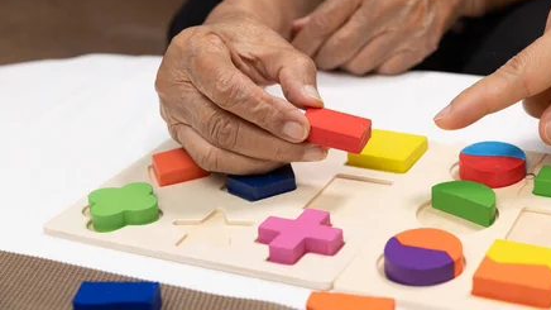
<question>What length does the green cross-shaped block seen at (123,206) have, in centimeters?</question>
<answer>It's about 3.5 cm long.</answer>
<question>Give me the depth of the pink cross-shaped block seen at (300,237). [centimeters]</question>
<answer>Its depth is about 66.5 cm.</answer>
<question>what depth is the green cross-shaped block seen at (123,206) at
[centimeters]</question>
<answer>The green cross-shaped block seen at (123,206) sits about 70.5 cm away.</answer>
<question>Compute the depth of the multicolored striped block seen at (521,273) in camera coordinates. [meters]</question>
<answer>The depth is 0.623 m.</answer>
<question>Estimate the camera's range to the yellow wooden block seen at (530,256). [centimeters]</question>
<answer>About 63.8 cm.</answer>
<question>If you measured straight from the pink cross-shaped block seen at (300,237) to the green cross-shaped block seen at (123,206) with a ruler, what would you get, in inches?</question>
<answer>It comes to 4.0 in.</answer>
